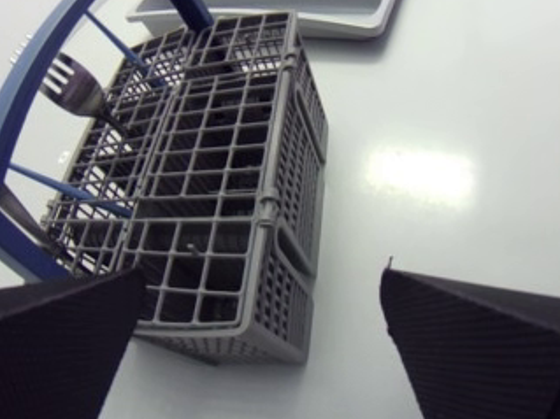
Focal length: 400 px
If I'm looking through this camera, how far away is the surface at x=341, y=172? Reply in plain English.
The surface at x=341, y=172 is at a depth of 32.0 centimetres.
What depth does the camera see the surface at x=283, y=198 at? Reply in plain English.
Measured from the camera, the surface at x=283, y=198 is 21.9 centimetres away.
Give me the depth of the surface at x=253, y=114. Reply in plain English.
From the viewpoint of this photo, the surface at x=253, y=114 is 21.9 centimetres away.
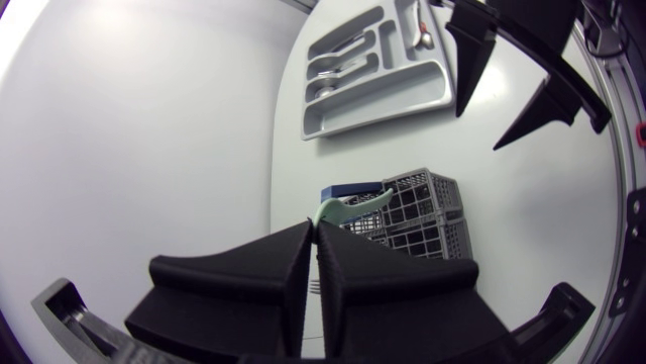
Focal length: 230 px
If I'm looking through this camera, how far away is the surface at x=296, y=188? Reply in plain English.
The surface at x=296, y=188 is at a depth of 64.3 centimetres.
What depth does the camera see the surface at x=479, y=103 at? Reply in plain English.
Measured from the camera, the surface at x=479, y=103 is 27.6 centimetres away.
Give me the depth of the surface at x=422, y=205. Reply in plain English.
From the viewpoint of this photo, the surface at x=422, y=205 is 23.3 centimetres away.
